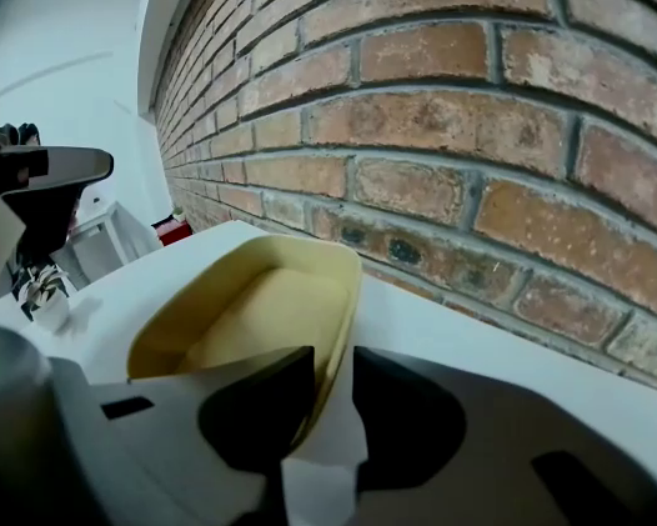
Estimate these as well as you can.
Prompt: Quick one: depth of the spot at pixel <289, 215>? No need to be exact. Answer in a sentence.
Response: Judging by eye, the spot at pixel <289, 215> is 28 cm from the camera.

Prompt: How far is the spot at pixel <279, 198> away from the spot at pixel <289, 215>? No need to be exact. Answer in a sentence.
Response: In the real scene, the spot at pixel <279, 198> and the spot at pixel <289, 215> are separated by 3 cm, point to point.

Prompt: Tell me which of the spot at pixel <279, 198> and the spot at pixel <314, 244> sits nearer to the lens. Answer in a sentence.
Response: In the depth comparison of the spot at pixel <279, 198> and the spot at pixel <314, 244>, the closer one is the spot at pixel <314, 244>.

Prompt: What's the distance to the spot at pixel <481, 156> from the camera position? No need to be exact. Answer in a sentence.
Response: Measured from the camera, the spot at pixel <481, 156> is 10 cm away.

